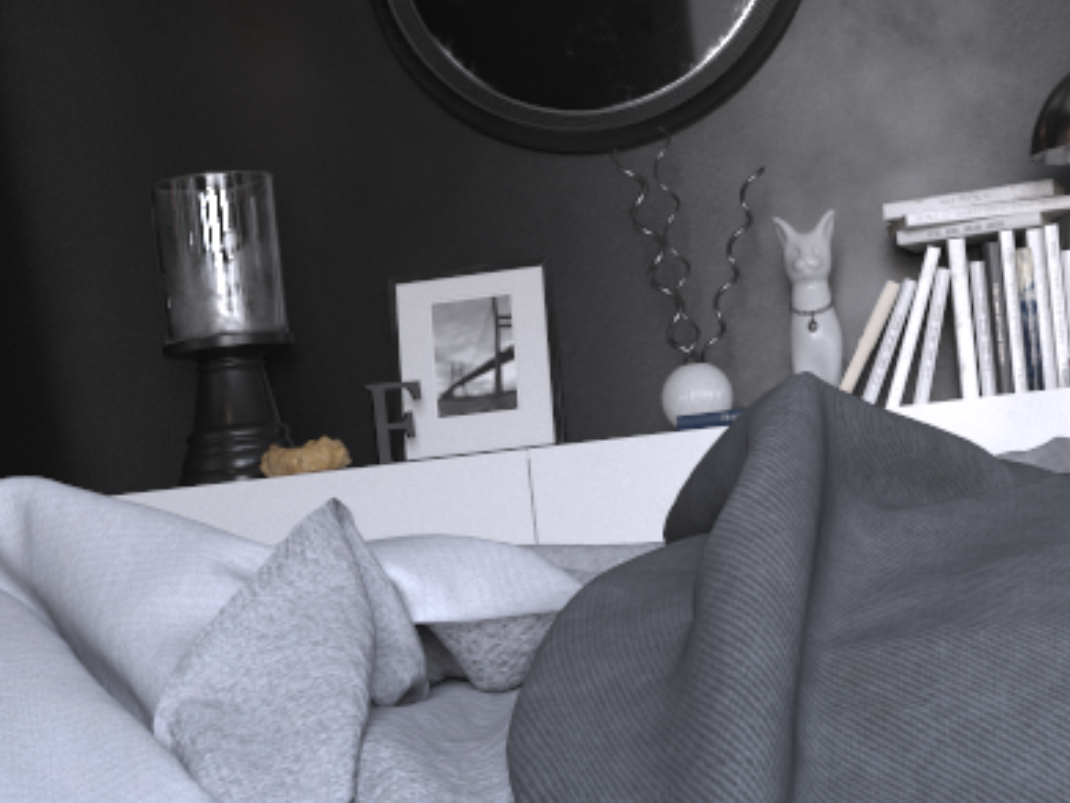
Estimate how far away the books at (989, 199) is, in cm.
458.5
